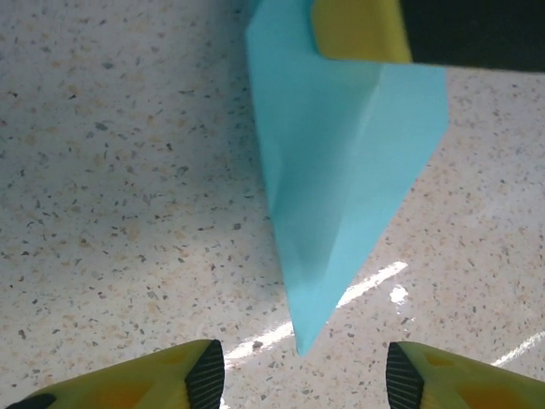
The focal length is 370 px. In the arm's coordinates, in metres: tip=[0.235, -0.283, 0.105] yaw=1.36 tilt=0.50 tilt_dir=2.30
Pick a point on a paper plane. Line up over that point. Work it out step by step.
Paper plane: at (337, 159)
Where the gripper would land: (247, 279)
Offset right in the image ≈ 0.023 m
Offset up in the image ≈ 0.054 m
Image right, in the arm's axes = (cos(yaw), sin(yaw)) = (cos(1.36), sin(1.36)) = (0.209, 0.978)
Image up, in the arm's axes = (-sin(yaw), cos(yaw)) = (-0.978, 0.209)
Move = offset right × image right + offset up × image up = 0.023 × (0.209, 0.978) + 0.054 × (-0.978, 0.209) = (-0.048, 0.034) m
Target = tip + move = (0.235, -0.283) + (-0.048, 0.034) = (0.187, -0.249) m
Distance to move = √((-0.048)² + 0.034²) = 0.059 m
Already lined up (within 0.02 m)? 0.059 ≥ 0.02, so no
